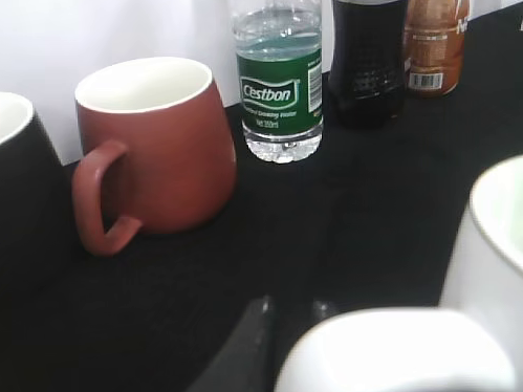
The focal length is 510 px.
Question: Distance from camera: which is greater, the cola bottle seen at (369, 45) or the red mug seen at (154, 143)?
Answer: the cola bottle

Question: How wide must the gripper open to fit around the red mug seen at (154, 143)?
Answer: around 9 cm

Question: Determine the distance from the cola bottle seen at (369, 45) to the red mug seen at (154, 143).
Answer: around 19 cm

